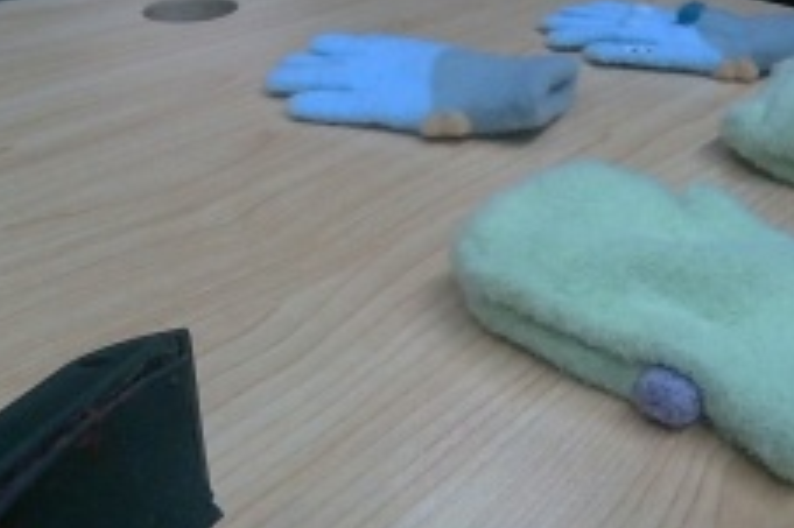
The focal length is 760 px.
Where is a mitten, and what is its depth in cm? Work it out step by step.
Location: (435, 89)
Edges: (279, 69), (567, 103)
Apparent size = √((567 - 279)² + (103 - 69)²) = 290 px
Physical size ≈ 12.5 cm
Distance = focal length · physical size / apparent size = 760 · 12.5 / 290 = 32.8 cm
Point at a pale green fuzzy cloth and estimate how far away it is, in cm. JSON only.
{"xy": [624, 274], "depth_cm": 18.4}
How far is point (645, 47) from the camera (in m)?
0.359
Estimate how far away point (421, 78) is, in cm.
31.2
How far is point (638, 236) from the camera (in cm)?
19.6
